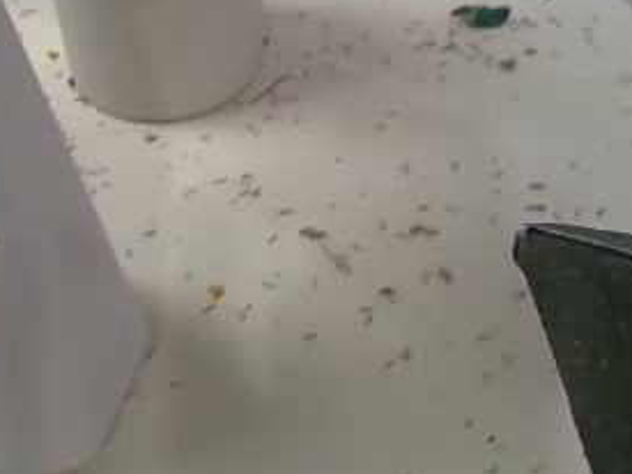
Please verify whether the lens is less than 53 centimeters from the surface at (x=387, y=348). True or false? True
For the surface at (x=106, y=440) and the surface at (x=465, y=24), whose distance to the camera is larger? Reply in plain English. Looking at the surface at (x=106, y=440) and the surface at (x=465, y=24), the one further back is the surface at (x=465, y=24).
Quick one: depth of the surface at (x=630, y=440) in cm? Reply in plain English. The surface at (x=630, y=440) lies at roughly 8.8 centimeters from the camera.
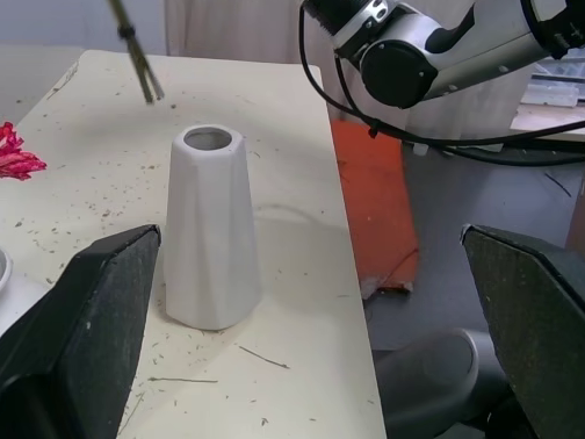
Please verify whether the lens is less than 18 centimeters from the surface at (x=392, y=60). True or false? False
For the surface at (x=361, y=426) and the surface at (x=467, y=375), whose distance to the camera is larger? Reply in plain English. Looking at the surface at (x=361, y=426) and the surface at (x=467, y=375), the one further back is the surface at (x=467, y=375).
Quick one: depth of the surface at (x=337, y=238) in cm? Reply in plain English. The surface at (x=337, y=238) lies at roughly 42.1 centimeters from the camera.
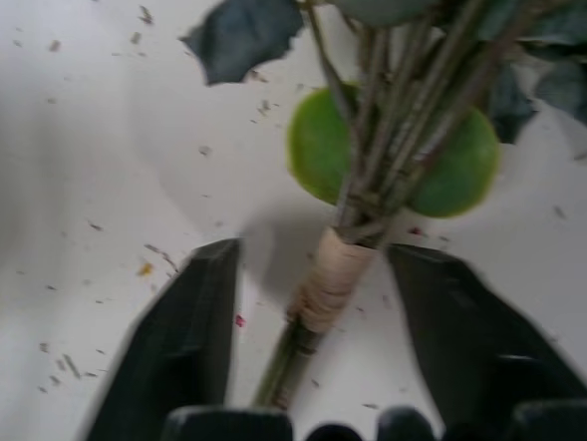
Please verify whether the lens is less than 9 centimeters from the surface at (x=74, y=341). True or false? False
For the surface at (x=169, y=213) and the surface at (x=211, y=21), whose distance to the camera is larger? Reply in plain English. Looking at the surface at (x=169, y=213) and the surface at (x=211, y=21), the one further back is the surface at (x=169, y=213).
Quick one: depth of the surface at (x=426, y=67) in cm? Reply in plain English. The surface at (x=426, y=67) lies at roughly 7.6 centimeters from the camera.
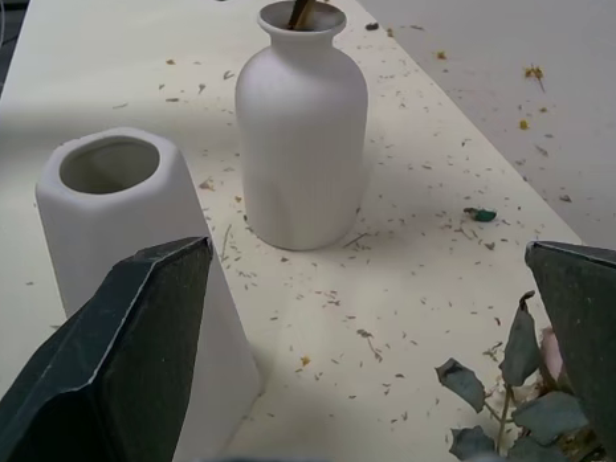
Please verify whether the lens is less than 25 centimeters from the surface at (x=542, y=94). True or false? False
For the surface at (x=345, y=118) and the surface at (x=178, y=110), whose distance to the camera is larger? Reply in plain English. Looking at the surface at (x=345, y=118) and the surface at (x=178, y=110), the one further back is the surface at (x=178, y=110).
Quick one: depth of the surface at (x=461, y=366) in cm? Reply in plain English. The surface at (x=461, y=366) lies at roughly 22.9 centimeters from the camera.
